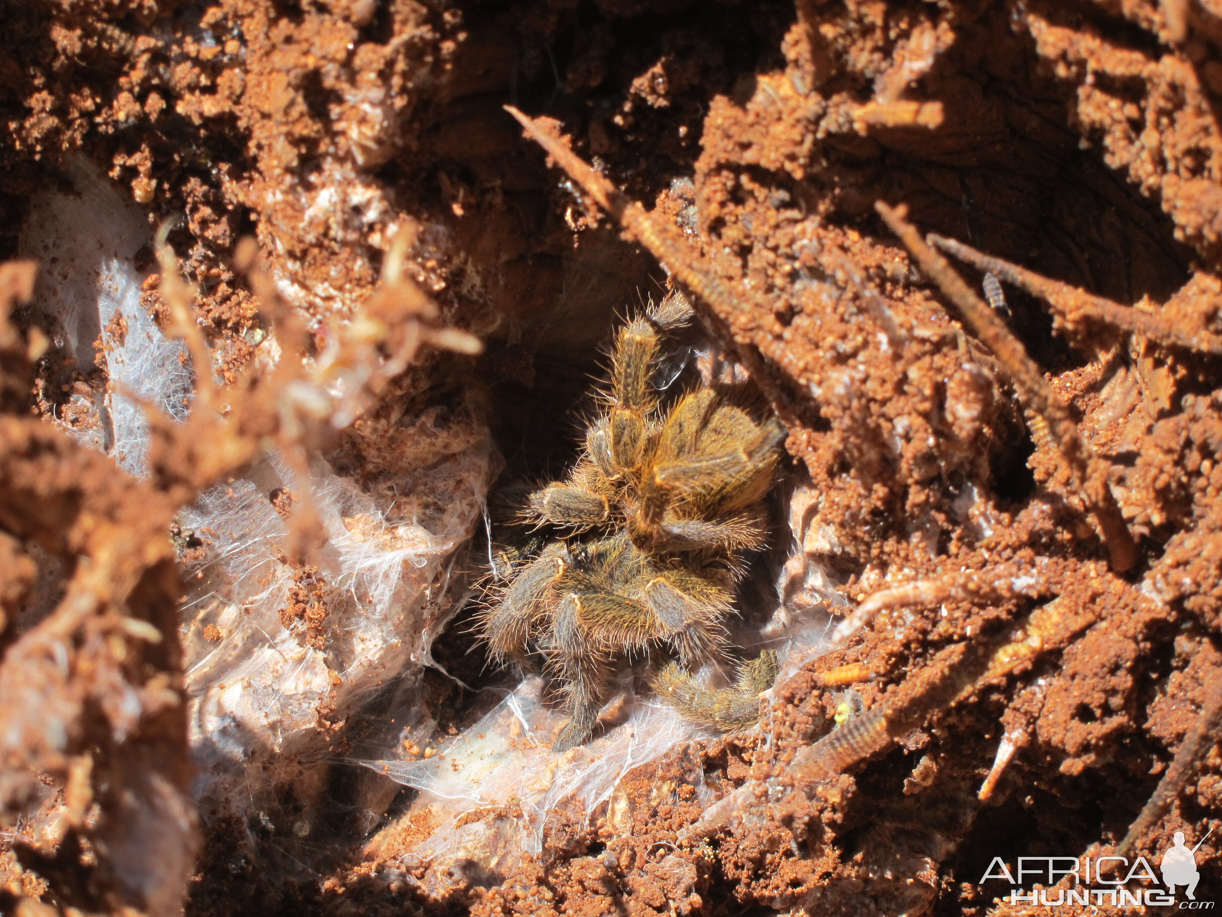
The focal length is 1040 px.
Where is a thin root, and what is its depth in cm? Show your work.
Location: (1025, 388)
Opposite edges: (882, 204), (1135, 560)
Span in the image = sqrt((1135 - 882)^2 + (560 - 204)^2) = 437 px
Physical span: about 7.5 cm
Distance = focal length * physical span / span in the image = 1040 * 7.5 / 437 = 17.8 cm
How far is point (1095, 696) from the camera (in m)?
0.185
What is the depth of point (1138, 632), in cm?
18.2
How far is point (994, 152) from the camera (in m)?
0.198
